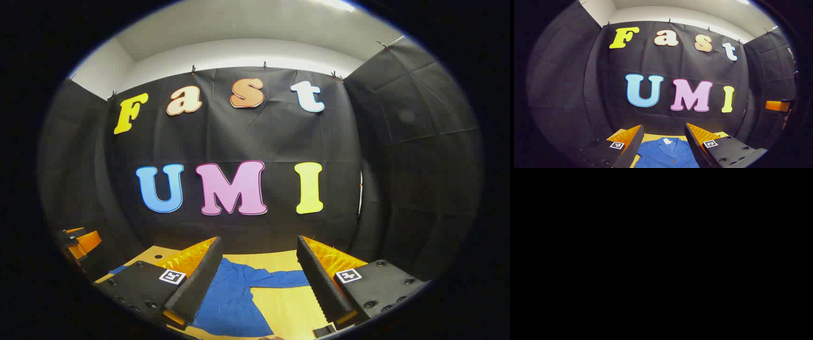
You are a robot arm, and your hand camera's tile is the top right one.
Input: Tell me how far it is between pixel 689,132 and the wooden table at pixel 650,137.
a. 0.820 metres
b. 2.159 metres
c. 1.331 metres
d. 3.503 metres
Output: a
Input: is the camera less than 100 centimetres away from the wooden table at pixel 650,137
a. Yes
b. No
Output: a
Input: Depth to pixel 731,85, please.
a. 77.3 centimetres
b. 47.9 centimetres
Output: a
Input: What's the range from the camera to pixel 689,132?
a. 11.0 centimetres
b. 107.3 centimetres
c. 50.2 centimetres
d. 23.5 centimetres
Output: a
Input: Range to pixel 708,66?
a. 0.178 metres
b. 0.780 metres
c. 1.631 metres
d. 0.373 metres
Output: b
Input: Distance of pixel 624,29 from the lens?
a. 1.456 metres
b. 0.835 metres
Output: b
